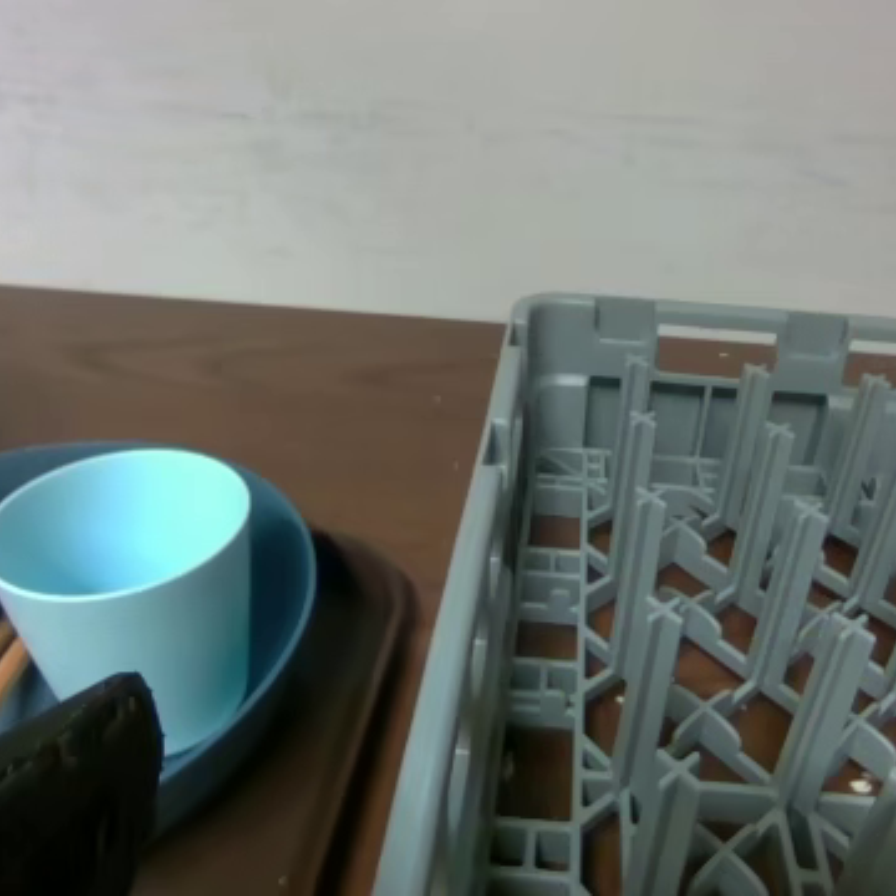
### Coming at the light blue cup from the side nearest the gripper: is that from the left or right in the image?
right

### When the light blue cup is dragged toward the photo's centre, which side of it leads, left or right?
right

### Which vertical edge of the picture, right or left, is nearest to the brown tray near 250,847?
left

